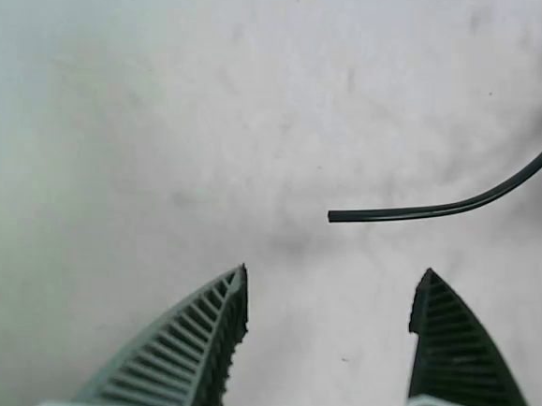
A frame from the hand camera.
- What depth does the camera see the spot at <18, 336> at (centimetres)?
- 16.5 cm.
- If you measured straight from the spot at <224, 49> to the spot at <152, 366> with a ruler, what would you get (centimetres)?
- 13.3 cm.
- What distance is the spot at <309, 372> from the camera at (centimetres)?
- 15.3 cm.
